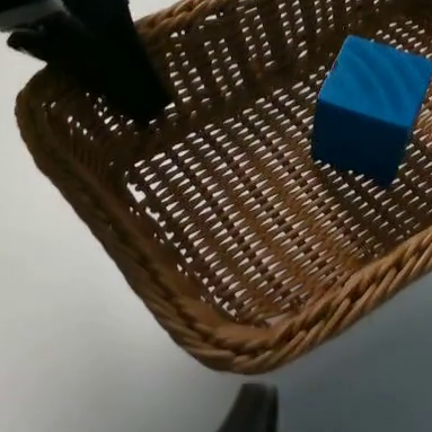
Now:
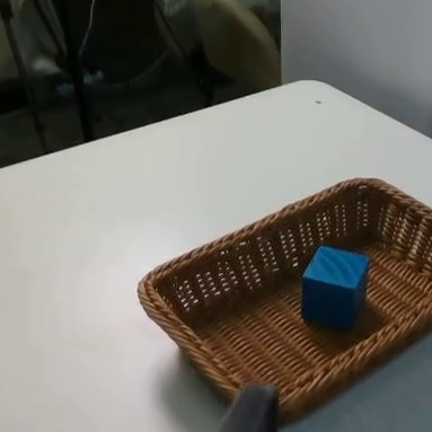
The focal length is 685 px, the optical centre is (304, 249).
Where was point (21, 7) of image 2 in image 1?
out of view
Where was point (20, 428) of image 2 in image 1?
out of view
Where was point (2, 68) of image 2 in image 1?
out of view
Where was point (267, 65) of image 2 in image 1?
out of view
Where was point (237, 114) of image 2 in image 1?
out of view
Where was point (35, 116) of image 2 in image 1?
out of view
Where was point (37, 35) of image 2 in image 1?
out of view
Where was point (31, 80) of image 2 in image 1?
out of view
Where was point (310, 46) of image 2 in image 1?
out of view
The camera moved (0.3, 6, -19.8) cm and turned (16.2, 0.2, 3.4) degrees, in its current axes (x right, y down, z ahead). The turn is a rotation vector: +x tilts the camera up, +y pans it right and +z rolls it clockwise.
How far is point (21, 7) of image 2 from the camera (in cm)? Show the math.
Match in image 1: out of view, so can't triangulate
Depth ≈ 243.8 cm
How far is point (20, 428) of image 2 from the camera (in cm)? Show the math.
Match in image 1: out of view, so can't triangulate
Depth ≈ 54.6 cm
